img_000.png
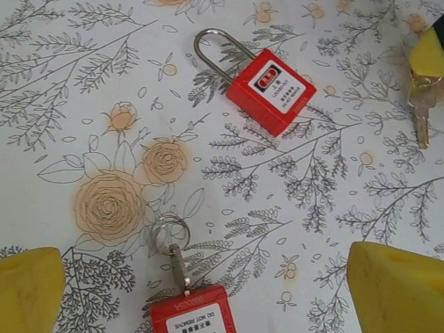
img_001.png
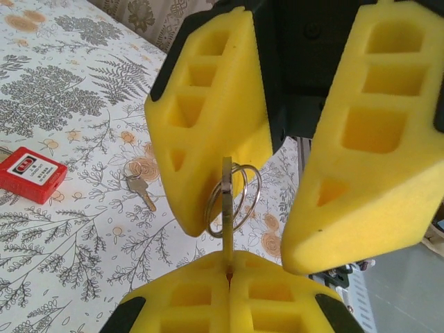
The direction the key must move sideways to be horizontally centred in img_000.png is left.
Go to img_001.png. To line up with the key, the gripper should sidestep left.
